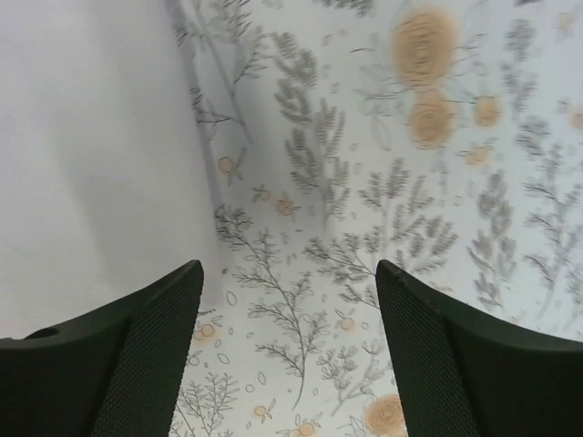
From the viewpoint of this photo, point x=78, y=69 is 0.17 m away.
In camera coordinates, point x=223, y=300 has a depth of 0.22 m.
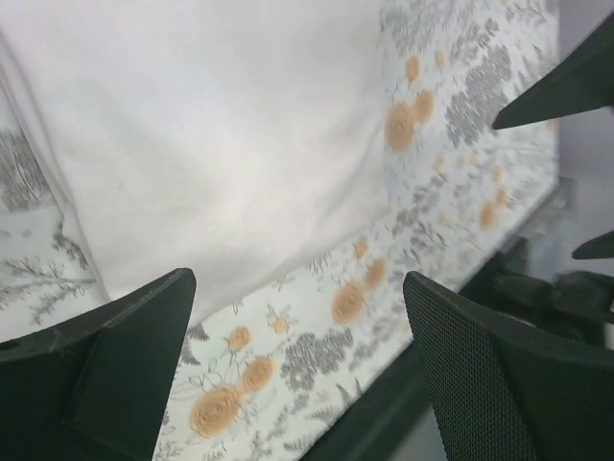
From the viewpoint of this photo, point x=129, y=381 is 0.10 m away.
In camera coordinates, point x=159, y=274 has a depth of 0.24 m.
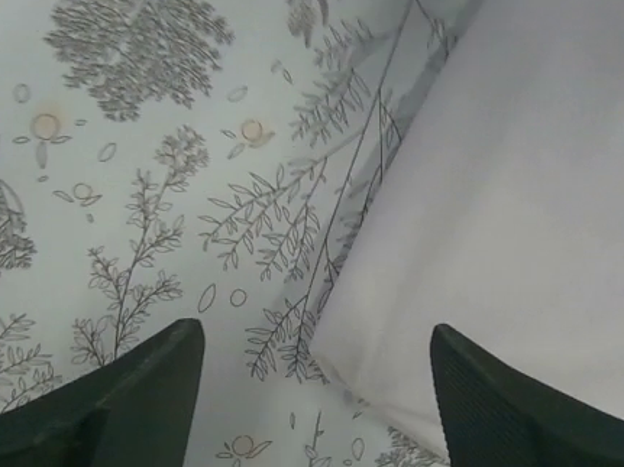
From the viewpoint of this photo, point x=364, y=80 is 0.22 m away.
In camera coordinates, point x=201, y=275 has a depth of 0.21 m.
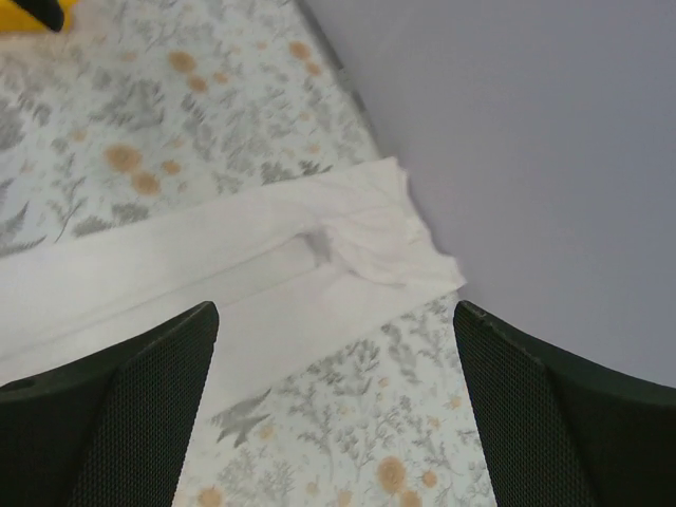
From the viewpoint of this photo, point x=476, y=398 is 0.13 m away.
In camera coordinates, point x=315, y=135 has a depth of 0.61 m.
